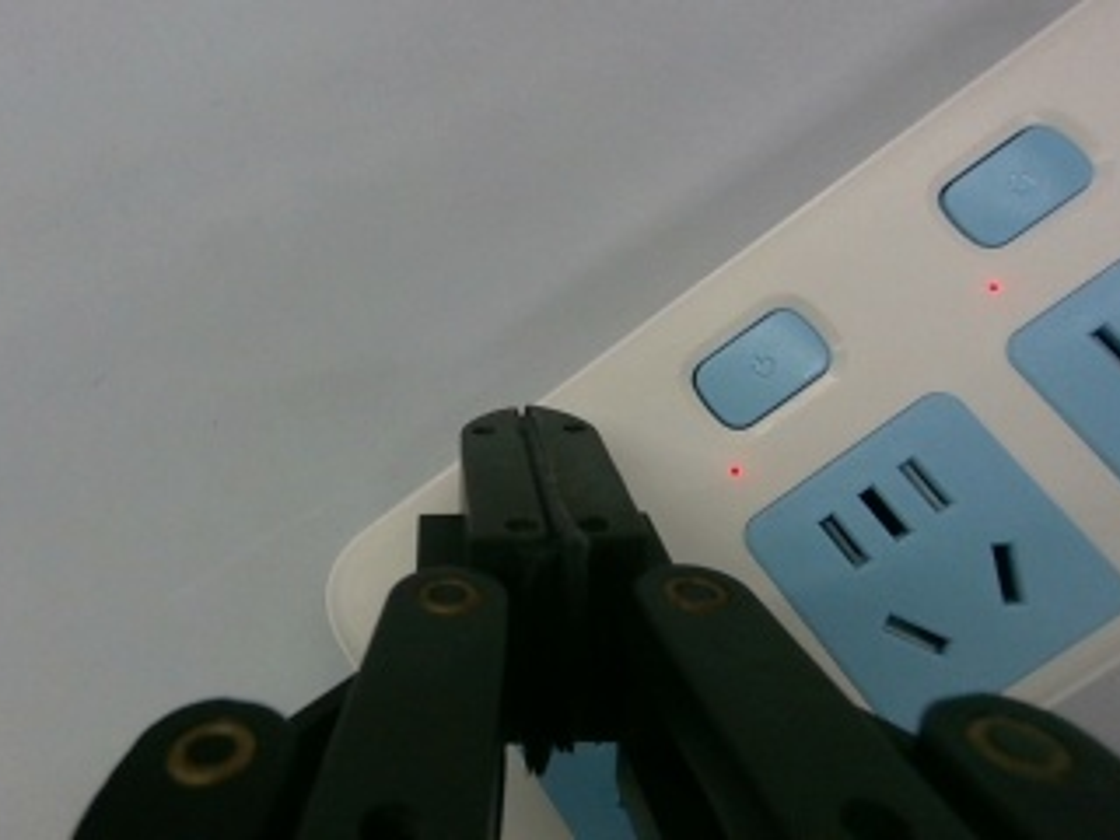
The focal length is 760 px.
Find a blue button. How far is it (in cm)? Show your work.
Location: (1037, 169)
Opposite edges: (959, 226), (1076, 143)
Apparent span = √((1076 − 959)² + (226 − 143)²) = 143 px
Actual span ≈ 1.9 cm
Distance from the camera = focal length × actual span / apparent span = 760 × 1.9 / 143 = 10.1 cm
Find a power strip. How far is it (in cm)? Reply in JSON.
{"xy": [897, 414], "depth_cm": 10.2}
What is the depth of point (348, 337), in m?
0.15
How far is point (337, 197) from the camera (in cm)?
16.0
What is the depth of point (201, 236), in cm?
16.6
